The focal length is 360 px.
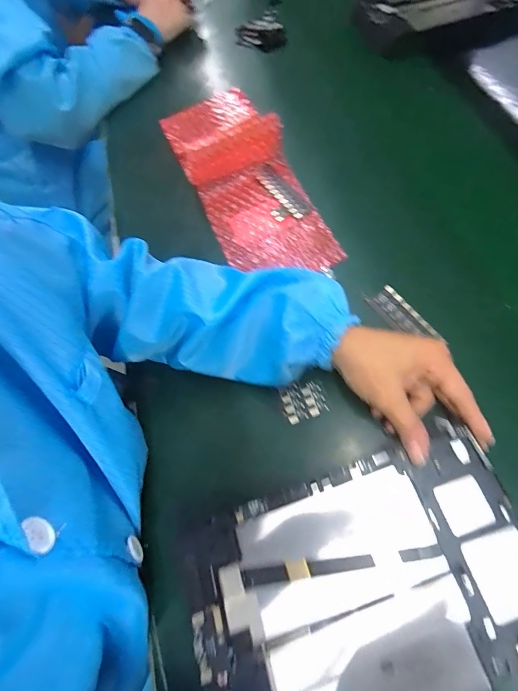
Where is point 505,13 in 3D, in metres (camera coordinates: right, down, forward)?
(0.369, -0.496, 0.499)

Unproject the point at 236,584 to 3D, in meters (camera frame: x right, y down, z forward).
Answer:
(-0.015, 0.171, 0.269)

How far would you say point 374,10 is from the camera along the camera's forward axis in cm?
54.6

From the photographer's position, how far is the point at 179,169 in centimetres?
50.4

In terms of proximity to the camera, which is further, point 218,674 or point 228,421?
point 228,421

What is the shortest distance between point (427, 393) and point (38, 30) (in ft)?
2.216

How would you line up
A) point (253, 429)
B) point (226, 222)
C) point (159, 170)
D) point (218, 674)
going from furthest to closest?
point (159, 170)
point (226, 222)
point (253, 429)
point (218, 674)

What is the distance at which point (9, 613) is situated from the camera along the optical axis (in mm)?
200

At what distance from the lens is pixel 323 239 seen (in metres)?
0.400

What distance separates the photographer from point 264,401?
0.347 metres

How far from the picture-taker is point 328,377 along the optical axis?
33.6 cm

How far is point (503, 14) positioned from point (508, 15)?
0.013m

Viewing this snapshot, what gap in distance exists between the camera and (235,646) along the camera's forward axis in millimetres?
254

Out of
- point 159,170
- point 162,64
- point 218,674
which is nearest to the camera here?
point 218,674

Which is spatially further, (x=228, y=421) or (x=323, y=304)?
(x=228, y=421)

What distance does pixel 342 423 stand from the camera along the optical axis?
0.316 m

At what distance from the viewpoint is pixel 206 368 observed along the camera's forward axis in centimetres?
33.0

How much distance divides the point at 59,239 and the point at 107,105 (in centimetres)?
44.2

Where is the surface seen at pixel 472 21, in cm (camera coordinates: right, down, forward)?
(31.2, -47.4, 49.2)

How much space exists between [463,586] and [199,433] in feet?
0.770

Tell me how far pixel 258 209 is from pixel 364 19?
0.421 metres

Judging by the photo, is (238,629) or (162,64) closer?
(238,629)

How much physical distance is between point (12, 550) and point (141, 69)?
675 mm
